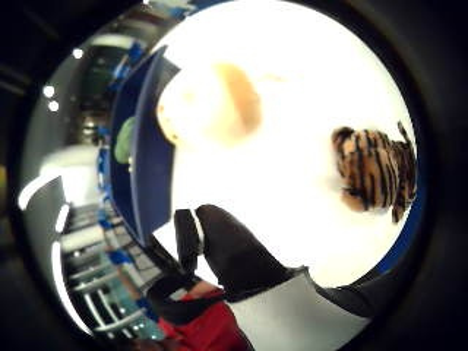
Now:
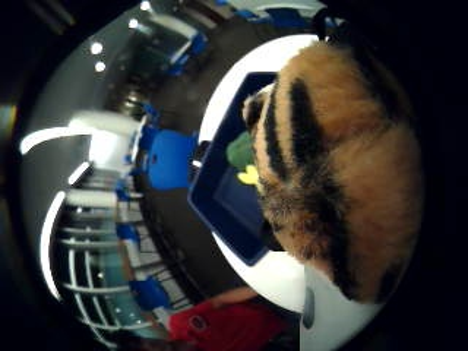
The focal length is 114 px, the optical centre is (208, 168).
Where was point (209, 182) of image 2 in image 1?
[123, 183]
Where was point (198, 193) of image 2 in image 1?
[117, 195]
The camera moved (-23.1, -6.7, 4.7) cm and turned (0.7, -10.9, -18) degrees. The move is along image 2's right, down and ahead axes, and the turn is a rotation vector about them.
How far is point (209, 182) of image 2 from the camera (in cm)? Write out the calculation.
Match in image 1: (123, 183)
Lens distortion: too large to triangulate
Depth by eye ≈ 33.2 cm
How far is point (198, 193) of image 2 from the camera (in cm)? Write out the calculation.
Match in image 1: (117, 195)
Lens distortion: too large to triangulate
Depth by eye ≈ 32.6 cm
